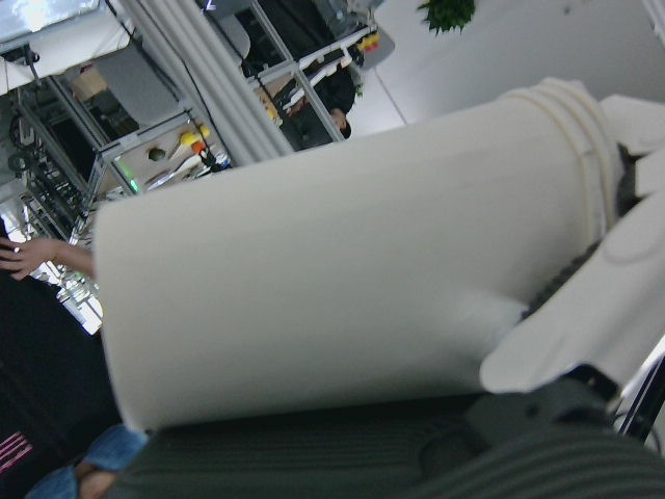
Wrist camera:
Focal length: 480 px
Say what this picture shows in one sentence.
It shows a close-up of a white cup-like object by a robot gripper, with a cluttered indoor workspace tilted in the background.
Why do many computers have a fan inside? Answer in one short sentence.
The fan moves air to keep the parts from overheating.
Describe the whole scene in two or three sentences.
A large, plain white cup-like object fills the middle of a tilted view, with pale gripper parts at the right and a dark ribbed surface along the bottom. Behind it is an indoor workspace with metal-framed shelves or benches holding assorted items, and some green leaves against a pale surface at the top. A person's hand and dark clothing can be seen at the left.
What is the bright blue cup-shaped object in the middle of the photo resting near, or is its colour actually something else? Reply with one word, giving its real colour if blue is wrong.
White
Measure the straight-line distance from point (215, 267) to the white cup at (311, 280). I need it in centimetres. Round it. Format: JSON
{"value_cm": 2}
